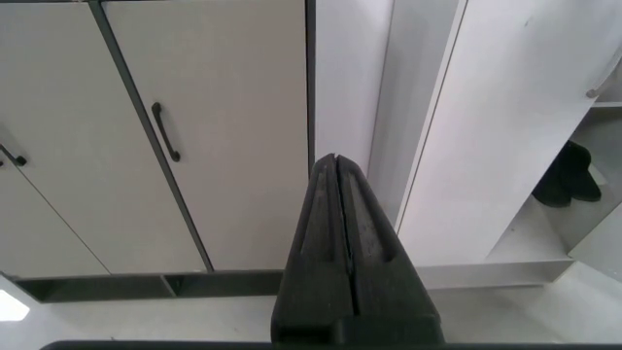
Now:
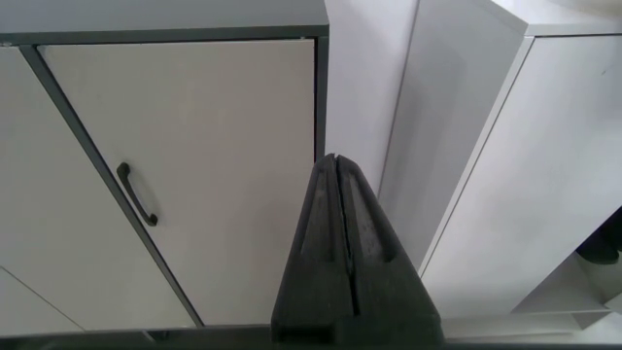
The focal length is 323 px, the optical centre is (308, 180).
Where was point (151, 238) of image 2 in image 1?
[172, 173]
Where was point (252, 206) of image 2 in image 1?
[258, 143]
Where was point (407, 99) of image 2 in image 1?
[390, 66]
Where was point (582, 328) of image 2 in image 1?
[552, 279]
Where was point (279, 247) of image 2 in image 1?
[280, 184]
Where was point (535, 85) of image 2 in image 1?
[474, 32]
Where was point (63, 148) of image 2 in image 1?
[111, 88]
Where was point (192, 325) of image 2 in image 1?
[204, 269]
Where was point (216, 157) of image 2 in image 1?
[230, 97]
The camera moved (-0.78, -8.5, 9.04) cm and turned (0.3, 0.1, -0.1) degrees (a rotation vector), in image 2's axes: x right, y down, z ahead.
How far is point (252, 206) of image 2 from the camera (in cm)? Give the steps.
Same point in image 1: (258, 143)
Lens distortion: small
Corrected for the turn = (258, 143) rotated by (-0.3, -0.1, 0.1) degrees = (258, 145)
Shift in y = 145 − 206 = -61 px
Pixels from centre = 145 − 180 = -35 px
Depth = (focal length × move down − pixels from centre × move ahead) ÷ shift = (323 × (-8.5) − (-35) × 9.04) ÷ (-61) = (-2745.5 − (-316.4)) ÷ (-61) = -2429.1 ÷ (-61) = 39.8 cm
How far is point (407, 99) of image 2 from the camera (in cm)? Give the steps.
Same point in image 1: (390, 66)
Lens distortion: small
Corrected for the turn = (390, 66) rotated by (-0.3, -0.1, 0.1) degrees = (389, 68)
Shift in y = 68 − 99 = -31 px
Pixels from centre = 68 − 180 = -112 px
Depth = (focal length × move down − pixels from centre × move ahead) ÷ shift = (323 × (-8.5) − (-112) × 9.04) ÷ (-31) = (-2745.5 − (-1012.48)) ÷ (-31) = -1733.02 ÷ (-31) = 55.9 cm
